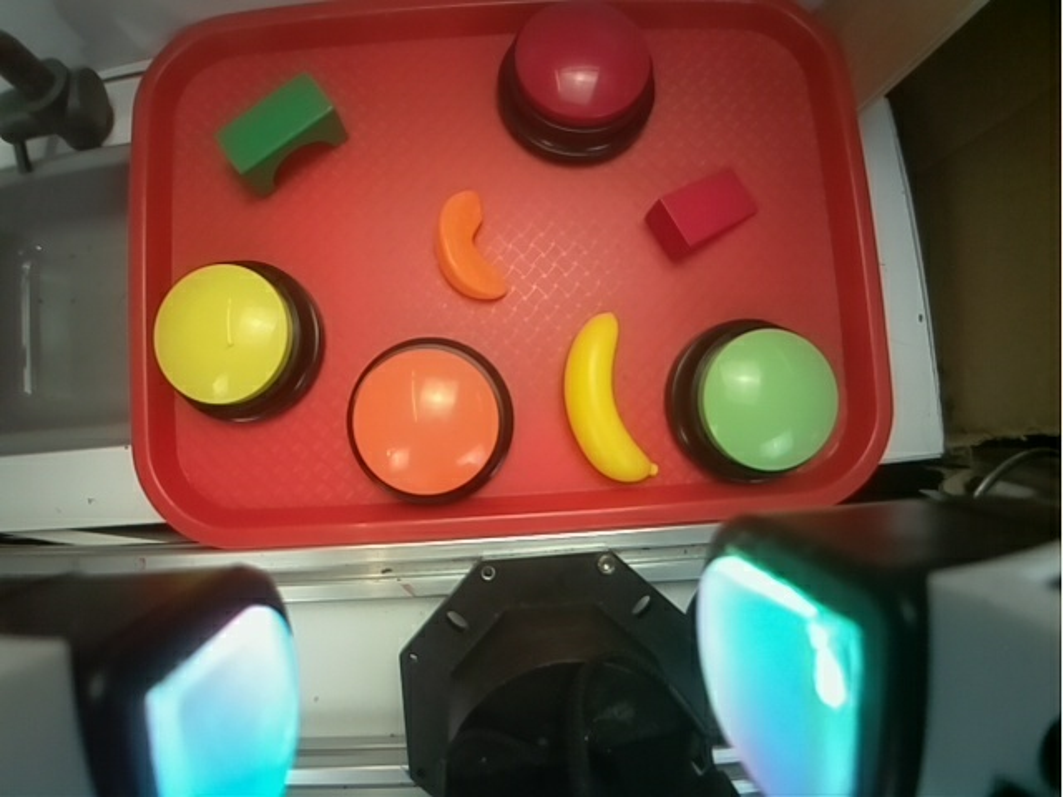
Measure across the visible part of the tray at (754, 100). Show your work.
Real span: about 41.4 cm
Edge pixels: (131, 281), (874, 255)
Span in pixels = sqrt((874 - 131)^2 + (281 - 255)^2) = 743 px
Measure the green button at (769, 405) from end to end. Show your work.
Real span: about 7.2 cm
Edge pixels: (769, 329), (769, 470)
Span in pixels = 470 - 329 = 141 px
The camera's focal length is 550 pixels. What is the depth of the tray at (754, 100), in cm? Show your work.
Depth = focal length * real span / span in pixels = 550 * 41.4 / 743 = 30.6 cm
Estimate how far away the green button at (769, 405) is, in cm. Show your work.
Depth = focal length * real span / span in pixels = 550 * 7.2 / 141 = 28.1 cm
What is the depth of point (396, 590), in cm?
28.7
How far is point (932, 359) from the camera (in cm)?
31.4
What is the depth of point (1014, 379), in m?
0.288
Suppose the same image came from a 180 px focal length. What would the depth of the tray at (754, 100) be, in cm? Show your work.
Depth = focal length * real span / span in pixels = 180 * 41.4 / 743 = 10.0 cm
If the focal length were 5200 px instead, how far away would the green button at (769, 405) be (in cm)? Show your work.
Depth = focal length * real span / span in pixels = 5200 * 7.2 / 141 = 265.5 cm
